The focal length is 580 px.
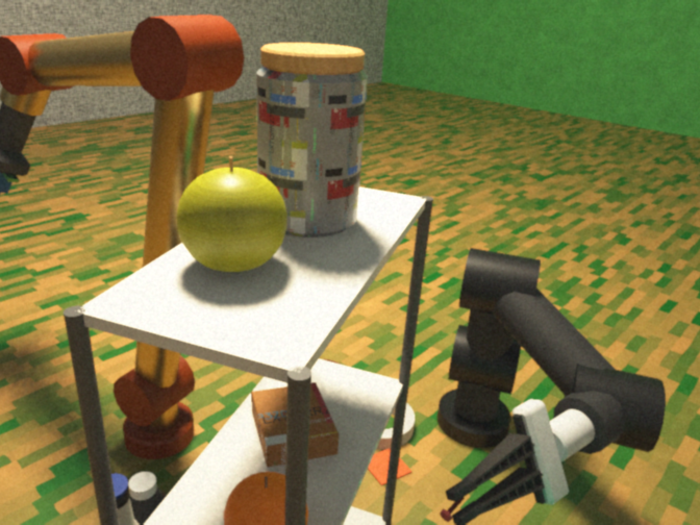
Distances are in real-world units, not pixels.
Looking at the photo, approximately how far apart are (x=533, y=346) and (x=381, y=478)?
0.994 ft

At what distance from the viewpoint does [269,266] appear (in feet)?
1.444

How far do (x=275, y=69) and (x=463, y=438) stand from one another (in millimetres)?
706

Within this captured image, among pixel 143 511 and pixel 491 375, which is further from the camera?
pixel 491 375

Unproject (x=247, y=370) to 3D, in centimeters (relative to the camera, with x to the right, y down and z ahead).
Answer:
(-5.9, 6.2, 33.5)

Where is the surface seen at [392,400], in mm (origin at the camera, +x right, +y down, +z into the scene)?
(48, 158, 670)

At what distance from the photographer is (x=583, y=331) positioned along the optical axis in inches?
51.47

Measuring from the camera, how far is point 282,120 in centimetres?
44.9

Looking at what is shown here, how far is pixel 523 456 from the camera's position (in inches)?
24.84

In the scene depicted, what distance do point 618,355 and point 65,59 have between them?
1.139 metres

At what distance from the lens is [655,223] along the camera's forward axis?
1.966m

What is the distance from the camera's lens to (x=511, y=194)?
2160 millimetres

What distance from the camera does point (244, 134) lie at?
274.7 cm

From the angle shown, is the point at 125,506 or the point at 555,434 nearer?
the point at 125,506

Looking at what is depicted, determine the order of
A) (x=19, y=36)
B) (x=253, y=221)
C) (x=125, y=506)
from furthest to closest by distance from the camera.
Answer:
1. (x=19, y=36)
2. (x=125, y=506)
3. (x=253, y=221)

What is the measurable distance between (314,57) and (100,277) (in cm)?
113.8

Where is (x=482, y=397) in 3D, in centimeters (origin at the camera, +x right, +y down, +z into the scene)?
(21.1, 21.5, 93.7)

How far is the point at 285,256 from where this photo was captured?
1.499 feet

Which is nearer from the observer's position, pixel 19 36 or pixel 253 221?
pixel 253 221

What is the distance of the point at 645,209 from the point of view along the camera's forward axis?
2086mm

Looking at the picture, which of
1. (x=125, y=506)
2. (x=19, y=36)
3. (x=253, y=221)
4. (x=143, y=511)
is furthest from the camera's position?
(x=19, y=36)

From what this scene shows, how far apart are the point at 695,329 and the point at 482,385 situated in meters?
0.709

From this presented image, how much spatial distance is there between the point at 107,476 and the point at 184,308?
5.99 inches
